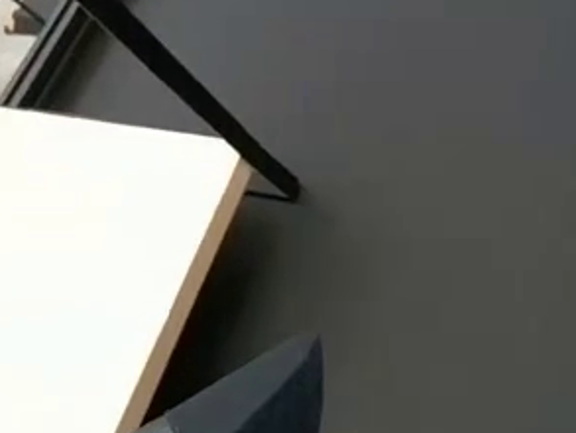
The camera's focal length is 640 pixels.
**Tell me how far it is between the spot at (482, 408) and the spot at (276, 406).
A) 18.4 centimetres
B) 33.5 centimetres**
A)

**Find the distance between the spot at (472, 16) and the camera.
A) 349.2 centimetres
B) 73.1 centimetres
C) 159.8 centimetres
D) 33.5 centimetres**
D)

**I want to know how far the spot at (276, 406) is from the camera.
A) 3.9 centimetres
B) 17.0 centimetres
C) 8.2 centimetres
D) 1.9 centimetres**
C)

**Using depth, how far is the spot at (496, 95) from the spot at (455, 380)?
A) 24.8 centimetres
B) 14.3 centimetres
C) 43.2 centimetres**
B)

**what is distance of the spot at (496, 95) to the camera
A) 10.1 centimetres
B) 30.5 centimetres
C) 17.5 centimetres
D) 53.0 centimetres**
B)

**The spot at (482, 408): more than 10 centimetres from the lens or not?
A) Yes
B) No**
A)

**In the actual world, the spot at (478, 156) is how far from the spot at (472, 16)?
A) 4.3 centimetres
B) 8.9 centimetres**
B)

**Estimate the camera's range to the spot at (478, 156).
A) 29.3 centimetres
B) 59.2 centimetres**
A)

